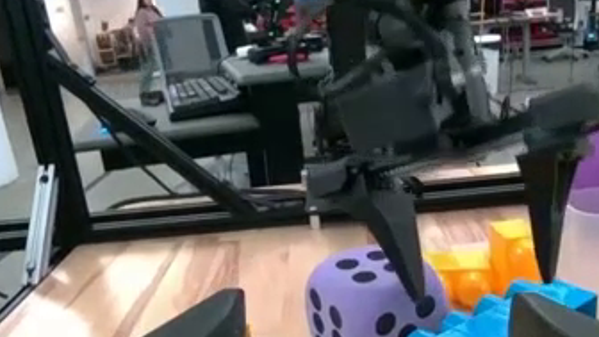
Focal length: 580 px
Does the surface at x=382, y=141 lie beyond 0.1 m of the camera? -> yes
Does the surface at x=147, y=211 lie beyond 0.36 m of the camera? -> yes
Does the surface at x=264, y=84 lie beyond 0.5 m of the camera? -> yes
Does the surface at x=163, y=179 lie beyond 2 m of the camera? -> no
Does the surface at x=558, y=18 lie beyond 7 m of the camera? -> no
